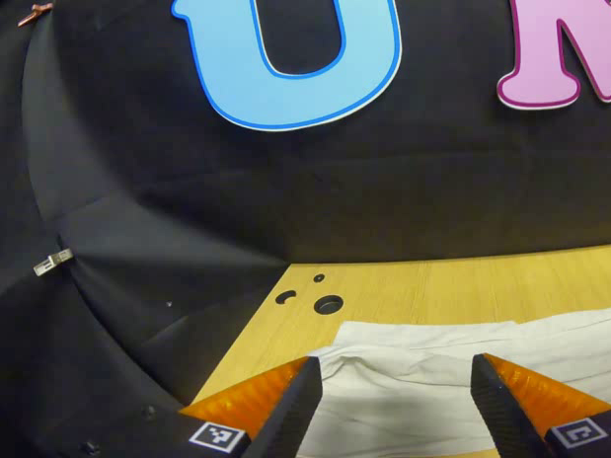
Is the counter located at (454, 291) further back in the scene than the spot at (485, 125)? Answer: yes
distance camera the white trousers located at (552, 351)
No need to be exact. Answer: approx. 28 cm
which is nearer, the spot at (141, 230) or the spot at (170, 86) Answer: the spot at (170, 86)
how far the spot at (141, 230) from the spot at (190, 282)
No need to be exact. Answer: approx. 18 cm
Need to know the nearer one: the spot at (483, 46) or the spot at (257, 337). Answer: the spot at (483, 46)
